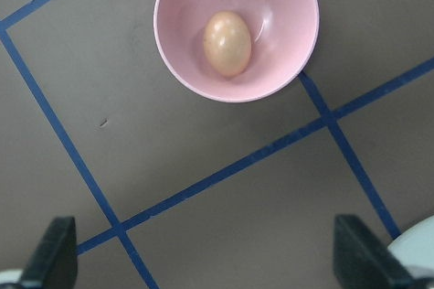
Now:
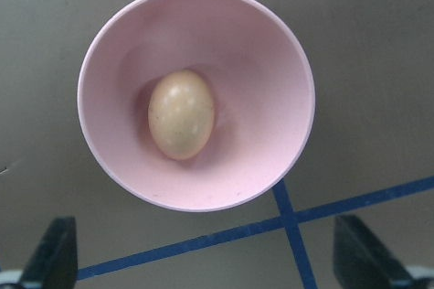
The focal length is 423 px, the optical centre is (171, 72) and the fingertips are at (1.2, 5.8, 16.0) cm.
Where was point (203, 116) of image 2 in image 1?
[243, 38]
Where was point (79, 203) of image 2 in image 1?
[164, 139]
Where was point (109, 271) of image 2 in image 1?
[197, 192]
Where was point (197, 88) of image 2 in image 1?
[234, 19]
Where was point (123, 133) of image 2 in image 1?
[190, 66]
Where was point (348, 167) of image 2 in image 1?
[363, 65]
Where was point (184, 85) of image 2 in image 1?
[225, 18]
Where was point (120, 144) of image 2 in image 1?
[189, 71]
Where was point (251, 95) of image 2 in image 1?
[275, 22]
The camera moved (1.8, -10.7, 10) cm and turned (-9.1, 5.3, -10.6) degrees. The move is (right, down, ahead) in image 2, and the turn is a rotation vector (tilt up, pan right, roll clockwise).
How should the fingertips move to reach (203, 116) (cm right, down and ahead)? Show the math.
Same point in image 1: (243, 38)
Lens distortion: small
Without the rotation = (243, 38) rotated by (9.1, -5.3, 10.6) degrees = (216, -19)
Disparity in y = -19 − 116 = -135 px
Pixels from centre = -19 − 72 = -91 px
Depth = (focal length × move down − pixels from centre × move ahead) / disparity = (423 × (-10.7) − (-91) × 10) / (-135) = (-4526.1 − (-910)) / (-135) = -3616.1 / (-135) = 26.8 cm
Right of the camera = (x − centre x) × depth / focal length = (203 − 171) × 26.8 / 423 = 2.0 cm
Down from the camera = (y − centre y) × depth / focal length = (116 − 72) × 26.8 / 423 = 2.8 cm
Offset = (right, down, depth) − fingertips = (2.0, 2.8, 26.8) − (1.2, 5.8, 16.0) = (0.8, -3.0, 10.8) cm
Would closing now pinch that exact spot? no
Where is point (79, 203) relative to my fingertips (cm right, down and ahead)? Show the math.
Same point in image 1: (164, 139)
Lens distortion: small
Without the rotation = (164, 139) rotated by (9.1, -5.3, 10.6) degrees = (119, 66)
Disparity in y = 66 − 203 = -137 px
Pixels from centre = 66 − 72 = -6 px
Depth = (focal length × move down − pixels from centre × move ahead) / disparity = (423 × (-10.7) − (-6) × 10) / (-137) = (-4526.1 − (-60)) / (-137) = -4466.1 / (-137) = 32.6 cm
Right of the camera = (x − centre x) × depth / focal length = (79 − 171) × 32.6 / 423 = -7.1 cm
Down from the camera = (y − centre y) × depth / focal length = (203 − 72) × 32.6 / 423 = 10.1 cm
Offset = (right, down, depth) − fingertips = (-7.1, 10.1, 32.6) − (1.2, 5.8, 16.0) = (-8.3, 4.3, 16.6) cm
Would closing now pinch that exact spot? no
